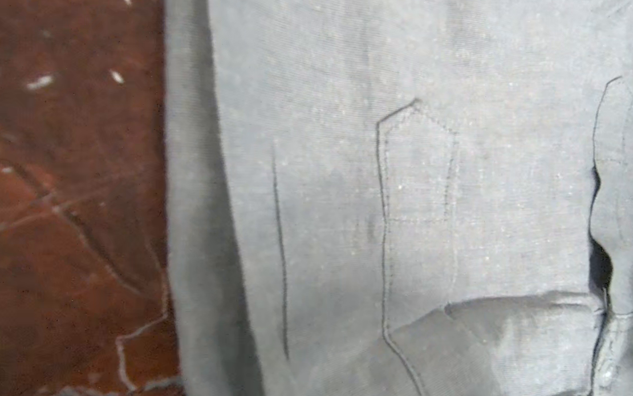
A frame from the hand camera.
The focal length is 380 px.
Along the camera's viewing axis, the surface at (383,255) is 11 cm out.
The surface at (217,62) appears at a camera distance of 9 cm.
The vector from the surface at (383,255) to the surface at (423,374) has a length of 3 cm.
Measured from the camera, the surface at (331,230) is 10 cm away.
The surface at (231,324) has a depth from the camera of 9 cm.
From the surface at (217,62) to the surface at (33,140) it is 4 cm.
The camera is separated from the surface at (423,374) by 10 cm.
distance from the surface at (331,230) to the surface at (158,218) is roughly 4 cm
